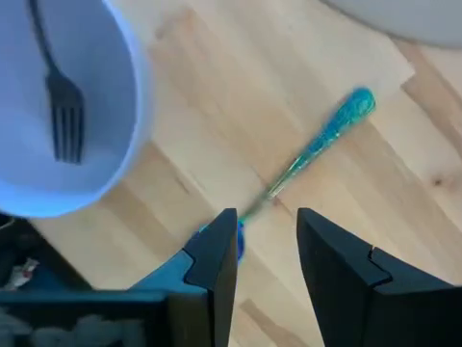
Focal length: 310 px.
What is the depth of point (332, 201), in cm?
24.0
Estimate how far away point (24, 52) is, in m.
0.225
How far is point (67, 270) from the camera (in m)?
0.284
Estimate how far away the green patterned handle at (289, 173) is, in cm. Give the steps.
True size ≈ 13.7 cm
Endpoints: (241, 222), (370, 93)
Size in pixels = sqrt((370 - 241)^2 + (222 - 93)^2) = 182 px
Distance from the camera = focal length * true size / size in pixels = 310 * 13.7 / 182 = 23.3 cm
